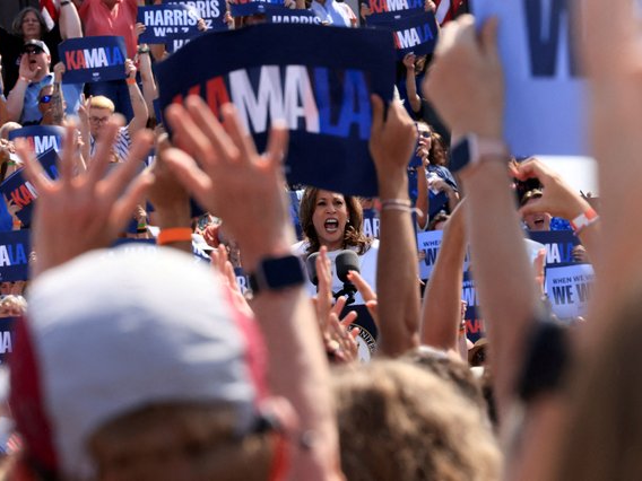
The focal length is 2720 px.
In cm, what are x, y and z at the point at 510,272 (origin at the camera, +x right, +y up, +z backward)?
(28, -5, -395)

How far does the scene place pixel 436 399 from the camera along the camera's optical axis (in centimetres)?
417

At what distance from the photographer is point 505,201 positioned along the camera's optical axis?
13.4ft

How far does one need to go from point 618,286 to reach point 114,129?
1554 millimetres

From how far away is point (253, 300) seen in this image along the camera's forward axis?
423 centimetres

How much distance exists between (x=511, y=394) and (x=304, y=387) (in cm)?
32

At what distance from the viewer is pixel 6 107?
22776 millimetres

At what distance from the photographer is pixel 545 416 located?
2.80 m

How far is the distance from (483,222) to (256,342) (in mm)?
1165

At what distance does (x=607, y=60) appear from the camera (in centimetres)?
293

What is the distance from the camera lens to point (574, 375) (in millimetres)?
2647

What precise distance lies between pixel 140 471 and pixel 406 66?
2140cm

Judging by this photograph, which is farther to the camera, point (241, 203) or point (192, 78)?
point (192, 78)

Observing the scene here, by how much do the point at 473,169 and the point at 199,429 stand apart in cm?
148

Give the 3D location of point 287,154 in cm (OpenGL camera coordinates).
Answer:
(-9, 23, -724)

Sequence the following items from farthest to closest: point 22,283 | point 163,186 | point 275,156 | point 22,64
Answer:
1. point 22,64
2. point 22,283
3. point 163,186
4. point 275,156

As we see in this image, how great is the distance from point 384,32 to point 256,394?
14.4 ft

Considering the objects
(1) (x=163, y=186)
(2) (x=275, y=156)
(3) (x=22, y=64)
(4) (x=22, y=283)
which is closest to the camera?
(2) (x=275, y=156)

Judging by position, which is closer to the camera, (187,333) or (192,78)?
(187,333)

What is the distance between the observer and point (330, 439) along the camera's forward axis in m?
3.55

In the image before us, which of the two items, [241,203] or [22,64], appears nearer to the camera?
[241,203]

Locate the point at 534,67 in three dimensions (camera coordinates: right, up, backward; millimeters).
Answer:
(406, 331, -5180)

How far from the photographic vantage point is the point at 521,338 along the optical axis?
3835 mm
